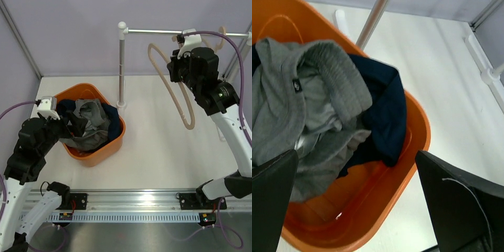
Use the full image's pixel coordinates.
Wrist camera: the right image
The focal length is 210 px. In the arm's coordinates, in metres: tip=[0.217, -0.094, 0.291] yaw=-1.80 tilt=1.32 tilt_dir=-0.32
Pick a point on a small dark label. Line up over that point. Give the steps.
Small dark label: pixel (298, 85)
Spot straight below the gripper: (319, 190)
Gap right in the picture ≈ -0.052 m
Gap up in the picture ≈ 0.112 m
Picture right, in the arm's axes = (cos(yaw), sin(yaw)) = (cos(-1.80), sin(-1.80)) = (-0.227, -0.974)
Picture up, in the arm's axes = (-sin(yaw), cos(yaw)) = (0.974, -0.227)
Move = gap right × picture right + gap up × picture up = -0.052 × (-0.227, -0.974) + 0.112 × (0.974, -0.227) = (0.121, 0.025) m
Goal = tip + move = (0.217, -0.094) + (0.121, 0.025) = (0.338, -0.069) m
Distance to move = √(0.121² + 0.025²) = 0.124 m
Lined up before moving (within 0.02 m)? 0.124 ≥ 0.02, so no
